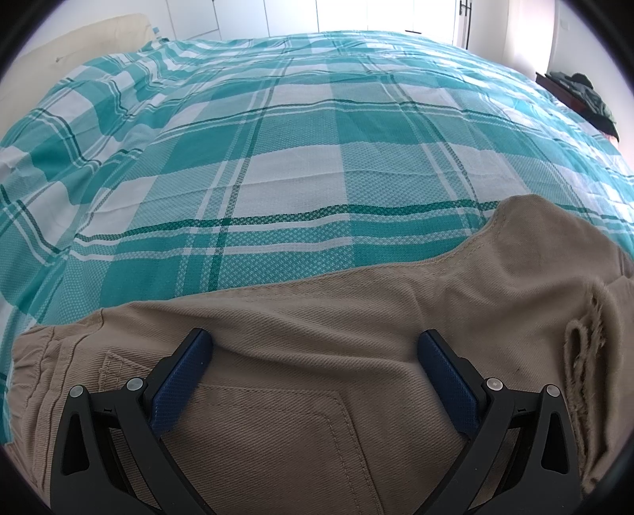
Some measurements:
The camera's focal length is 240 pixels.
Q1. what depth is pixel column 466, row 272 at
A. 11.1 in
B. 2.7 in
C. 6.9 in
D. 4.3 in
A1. D

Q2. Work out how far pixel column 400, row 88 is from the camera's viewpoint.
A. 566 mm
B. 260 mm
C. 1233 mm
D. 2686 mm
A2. B

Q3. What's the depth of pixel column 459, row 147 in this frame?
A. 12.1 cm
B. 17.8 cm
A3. B

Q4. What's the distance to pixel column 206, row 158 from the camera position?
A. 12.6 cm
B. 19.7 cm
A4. B

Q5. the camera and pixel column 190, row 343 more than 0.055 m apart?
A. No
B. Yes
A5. B

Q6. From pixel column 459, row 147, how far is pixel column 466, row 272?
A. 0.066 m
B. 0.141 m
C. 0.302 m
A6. B

